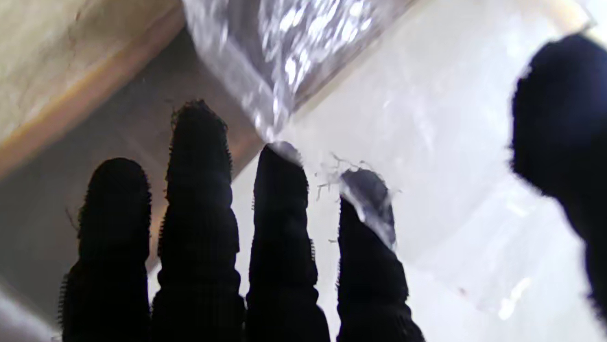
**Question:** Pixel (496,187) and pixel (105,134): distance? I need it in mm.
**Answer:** 724

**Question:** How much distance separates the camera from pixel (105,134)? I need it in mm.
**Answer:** 434

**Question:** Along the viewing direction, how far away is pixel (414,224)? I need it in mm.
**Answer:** 690

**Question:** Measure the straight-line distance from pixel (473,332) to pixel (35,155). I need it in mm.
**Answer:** 736

